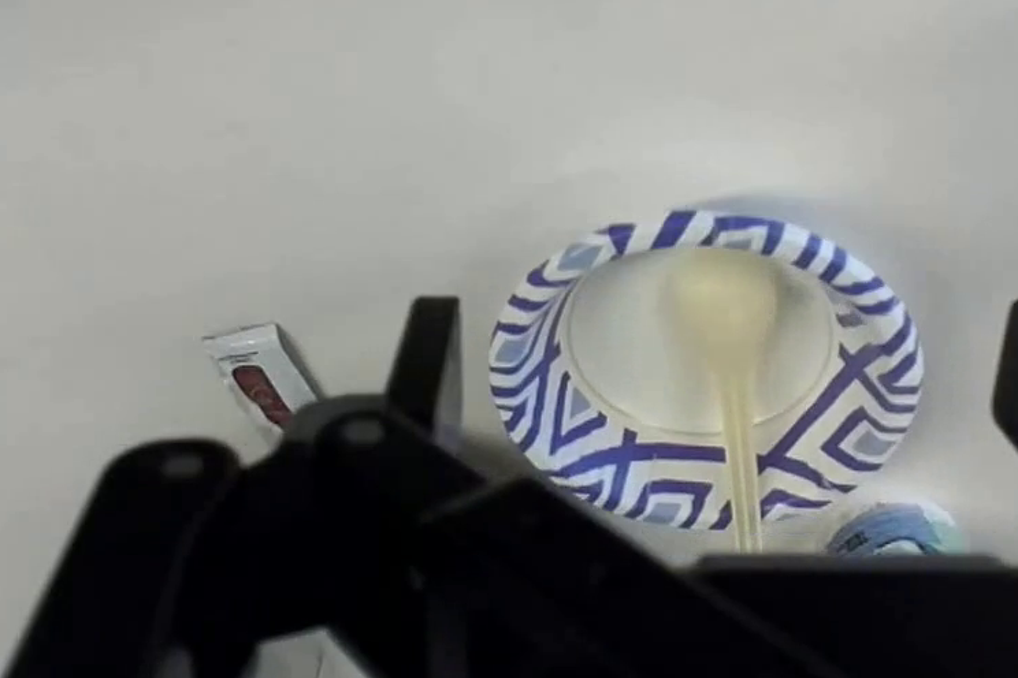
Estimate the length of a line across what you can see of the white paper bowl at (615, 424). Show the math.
Physical size ≈ 15.0 cm
Opposite edges: (490, 347), (920, 393)
Apparent size = √((920 − 490)² + (393 − 347)²) = 432 px
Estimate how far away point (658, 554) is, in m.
0.470
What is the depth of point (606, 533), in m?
0.092
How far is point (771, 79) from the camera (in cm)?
31.6
